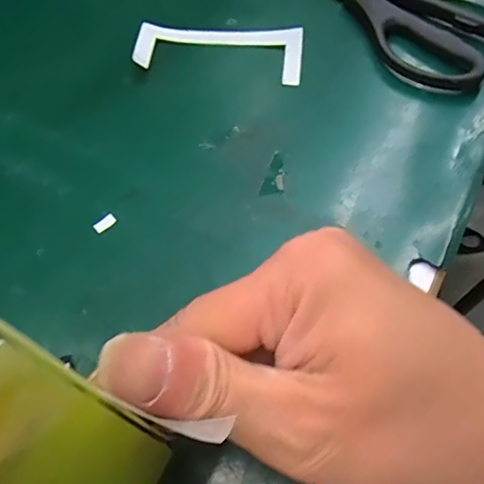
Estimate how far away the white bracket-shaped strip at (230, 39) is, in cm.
29.3
